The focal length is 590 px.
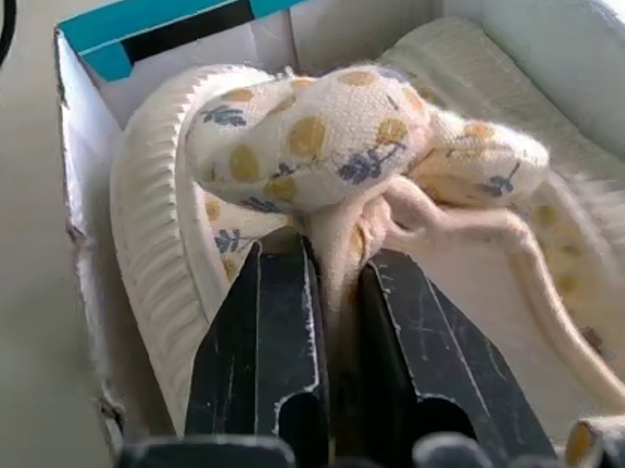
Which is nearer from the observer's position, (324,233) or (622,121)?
(324,233)

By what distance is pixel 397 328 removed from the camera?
0.232 feet

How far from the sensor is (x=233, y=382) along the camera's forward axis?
6.3 centimetres

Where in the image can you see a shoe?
[412,170]

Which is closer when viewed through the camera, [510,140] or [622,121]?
[510,140]

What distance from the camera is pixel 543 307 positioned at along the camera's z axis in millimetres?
124

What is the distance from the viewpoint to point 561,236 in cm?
17.1

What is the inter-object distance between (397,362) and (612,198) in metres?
0.130

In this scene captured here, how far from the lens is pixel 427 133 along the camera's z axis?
0.085 metres

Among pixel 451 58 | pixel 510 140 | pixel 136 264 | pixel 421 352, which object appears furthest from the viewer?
pixel 451 58

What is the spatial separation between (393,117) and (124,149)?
0.390 feet

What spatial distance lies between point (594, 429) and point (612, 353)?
0.094 meters

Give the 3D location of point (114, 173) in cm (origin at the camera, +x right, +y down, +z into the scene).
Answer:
(-6.0, -1.8, 17.4)

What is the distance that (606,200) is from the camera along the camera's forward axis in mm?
172

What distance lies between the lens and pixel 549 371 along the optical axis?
4.98 inches

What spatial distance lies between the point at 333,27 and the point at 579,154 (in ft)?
0.362

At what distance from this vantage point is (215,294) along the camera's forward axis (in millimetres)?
138

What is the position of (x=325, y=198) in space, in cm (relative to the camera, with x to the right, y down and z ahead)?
(0.2, -0.5, 8.0)
